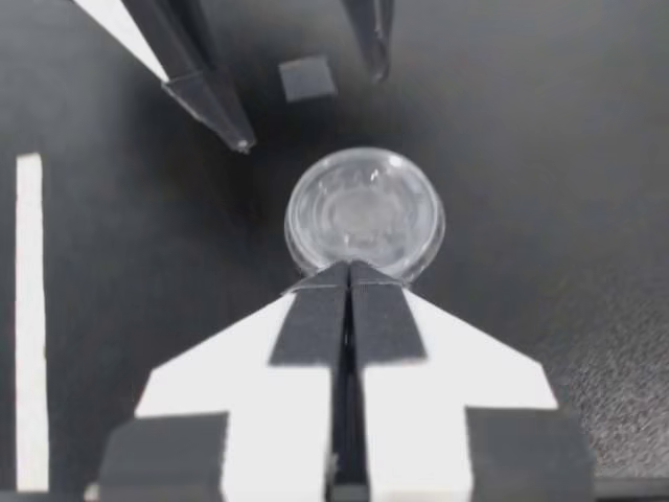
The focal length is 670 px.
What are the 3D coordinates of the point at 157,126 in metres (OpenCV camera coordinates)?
(-0.074, -0.045, 0.248)

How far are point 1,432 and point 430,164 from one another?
0.531 feet

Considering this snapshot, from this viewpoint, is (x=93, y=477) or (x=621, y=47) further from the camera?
(x=621, y=47)

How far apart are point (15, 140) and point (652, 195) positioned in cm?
23.0

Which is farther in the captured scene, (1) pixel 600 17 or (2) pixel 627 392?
(1) pixel 600 17

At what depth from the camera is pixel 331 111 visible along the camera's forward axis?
248mm

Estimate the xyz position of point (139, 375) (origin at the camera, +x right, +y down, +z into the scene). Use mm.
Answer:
(-67, 40, 207)

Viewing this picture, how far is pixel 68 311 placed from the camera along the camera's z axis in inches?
8.55

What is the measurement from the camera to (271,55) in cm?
26.1

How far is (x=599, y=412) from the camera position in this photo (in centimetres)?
19.5

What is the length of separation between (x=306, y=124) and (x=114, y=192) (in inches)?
2.87

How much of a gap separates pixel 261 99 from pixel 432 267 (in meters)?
0.093

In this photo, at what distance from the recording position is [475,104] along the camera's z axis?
24.7 centimetres

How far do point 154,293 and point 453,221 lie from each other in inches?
4.02

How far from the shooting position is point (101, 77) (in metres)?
0.260

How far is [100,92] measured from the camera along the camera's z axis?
10.10 inches

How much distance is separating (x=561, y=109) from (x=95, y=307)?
0.177 metres

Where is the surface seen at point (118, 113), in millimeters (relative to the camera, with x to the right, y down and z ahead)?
(-89, -51, 252)

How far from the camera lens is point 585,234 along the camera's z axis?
0.221 metres

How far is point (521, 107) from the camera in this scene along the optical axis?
0.804ft
